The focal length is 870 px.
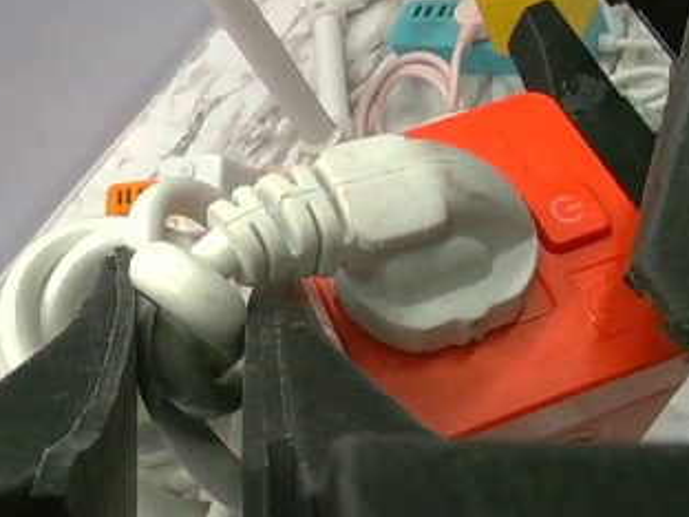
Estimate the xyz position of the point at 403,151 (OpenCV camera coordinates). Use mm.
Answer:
(9, -16, 132)

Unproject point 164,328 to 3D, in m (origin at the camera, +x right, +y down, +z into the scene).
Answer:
(-0.025, 0.010, 0.120)

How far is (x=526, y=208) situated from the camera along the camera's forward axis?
147 mm

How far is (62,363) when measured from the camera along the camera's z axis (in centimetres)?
9.6

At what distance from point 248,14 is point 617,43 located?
0.261 meters

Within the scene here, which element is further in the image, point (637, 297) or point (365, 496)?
point (637, 297)

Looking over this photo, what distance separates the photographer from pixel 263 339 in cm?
10.8

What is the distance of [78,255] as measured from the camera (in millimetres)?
153

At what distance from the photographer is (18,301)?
0.488 ft

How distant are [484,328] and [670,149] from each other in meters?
0.041

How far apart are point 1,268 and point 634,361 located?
73.5cm

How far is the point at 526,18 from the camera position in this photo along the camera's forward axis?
0.257 m

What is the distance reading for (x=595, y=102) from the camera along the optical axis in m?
0.241

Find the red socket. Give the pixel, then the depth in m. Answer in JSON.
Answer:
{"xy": [544, 343], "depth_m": 0.151}

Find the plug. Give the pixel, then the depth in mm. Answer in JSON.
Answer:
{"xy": [422, 244], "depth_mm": 137}

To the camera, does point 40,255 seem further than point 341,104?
No

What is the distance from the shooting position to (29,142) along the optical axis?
762 millimetres

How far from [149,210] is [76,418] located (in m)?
0.065

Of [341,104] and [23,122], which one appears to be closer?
[341,104]
